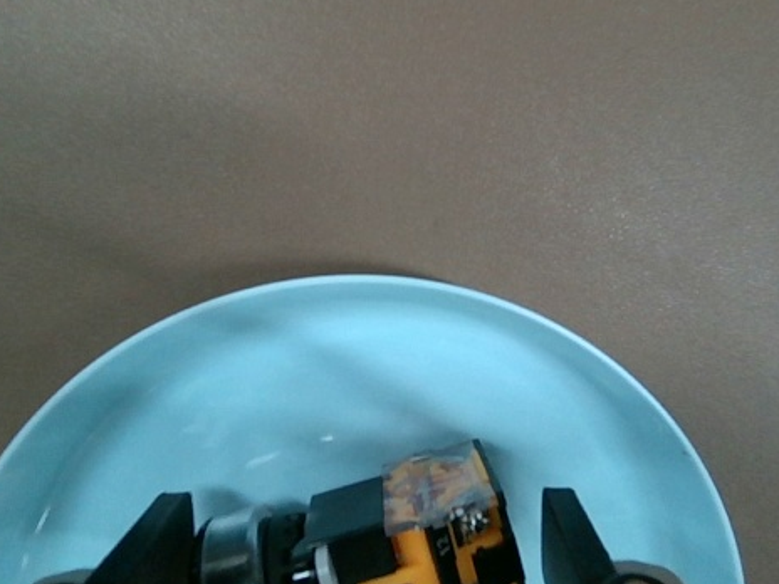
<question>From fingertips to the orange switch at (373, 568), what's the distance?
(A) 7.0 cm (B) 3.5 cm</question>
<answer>(B)</answer>
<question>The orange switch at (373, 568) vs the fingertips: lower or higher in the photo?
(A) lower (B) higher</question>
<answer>(A)</answer>
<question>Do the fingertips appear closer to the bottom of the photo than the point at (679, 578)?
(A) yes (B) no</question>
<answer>(B)</answer>
